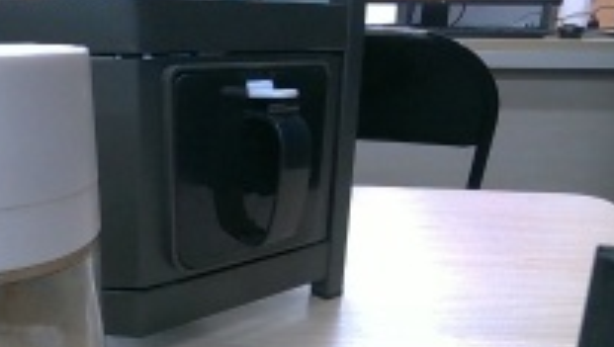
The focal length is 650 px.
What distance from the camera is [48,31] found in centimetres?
25.5

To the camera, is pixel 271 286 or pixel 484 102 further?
pixel 484 102

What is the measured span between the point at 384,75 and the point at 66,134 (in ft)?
2.914

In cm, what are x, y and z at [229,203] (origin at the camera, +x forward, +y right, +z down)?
(30.0, -3.7, 1.4)

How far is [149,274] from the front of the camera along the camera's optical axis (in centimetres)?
27.2

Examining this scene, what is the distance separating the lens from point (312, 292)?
0.394 m

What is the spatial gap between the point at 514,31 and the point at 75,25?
167.0cm

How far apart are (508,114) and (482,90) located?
66.1cm

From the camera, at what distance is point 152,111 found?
10.25 inches

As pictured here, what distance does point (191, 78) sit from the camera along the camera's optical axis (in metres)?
0.272

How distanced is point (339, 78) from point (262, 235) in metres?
0.097

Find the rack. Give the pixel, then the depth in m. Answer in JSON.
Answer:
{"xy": [200, 167], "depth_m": 0.283}

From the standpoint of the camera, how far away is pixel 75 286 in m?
0.185

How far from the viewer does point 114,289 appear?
273mm

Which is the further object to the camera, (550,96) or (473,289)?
(550,96)

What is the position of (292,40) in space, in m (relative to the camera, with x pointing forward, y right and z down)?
(0.320, -0.009, -0.064)

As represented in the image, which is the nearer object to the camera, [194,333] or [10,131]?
[10,131]

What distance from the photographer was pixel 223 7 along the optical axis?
0.936 feet
